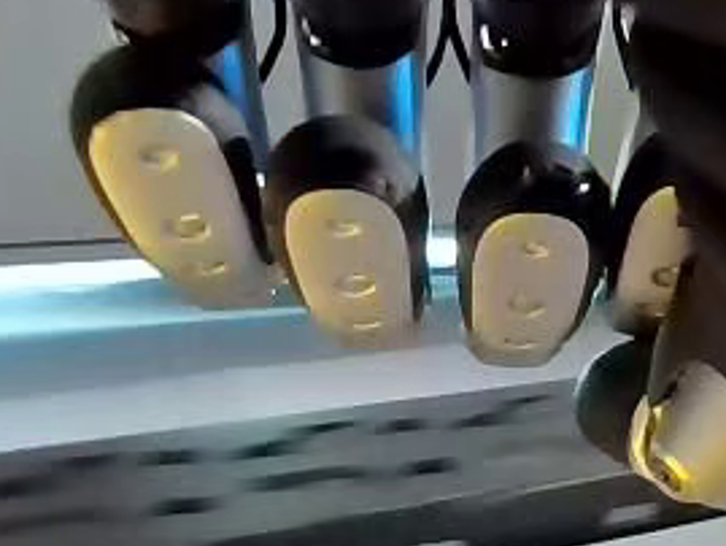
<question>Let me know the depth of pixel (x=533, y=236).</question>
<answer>12.0 cm</answer>
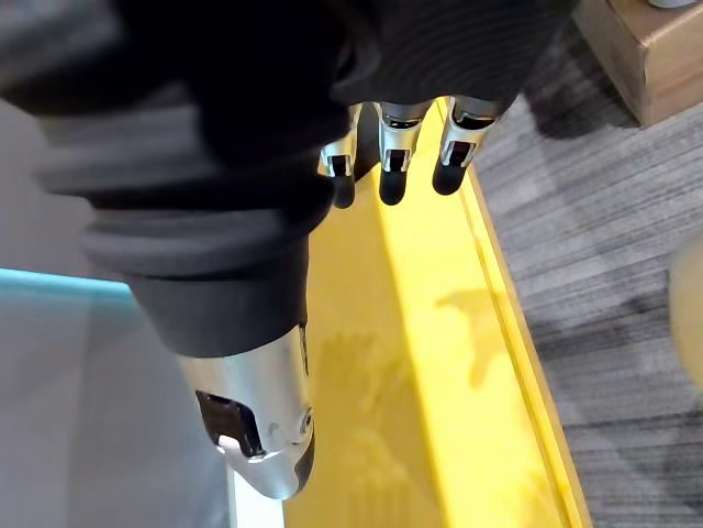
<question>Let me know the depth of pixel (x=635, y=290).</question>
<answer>50.0 cm</answer>
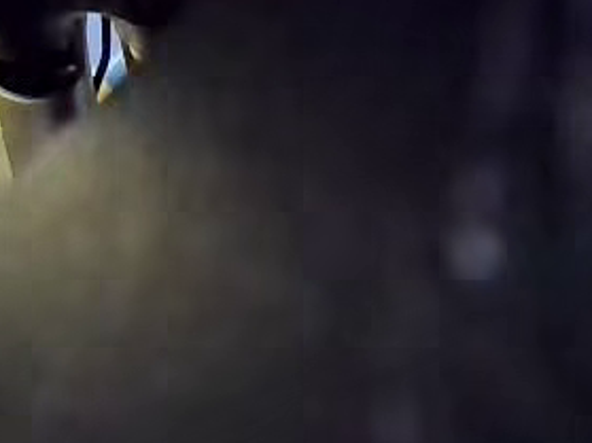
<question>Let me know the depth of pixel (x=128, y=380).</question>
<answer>6.4 cm</answer>
